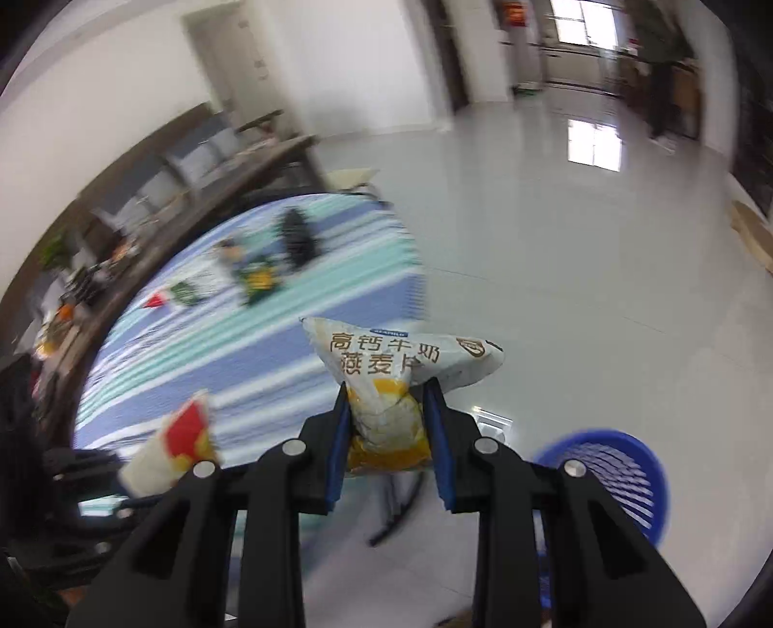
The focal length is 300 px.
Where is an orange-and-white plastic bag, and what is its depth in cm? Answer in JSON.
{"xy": [379, 363], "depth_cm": 10.9}
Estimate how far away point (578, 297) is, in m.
0.741
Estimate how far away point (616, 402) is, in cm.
52.5
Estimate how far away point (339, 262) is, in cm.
33.8
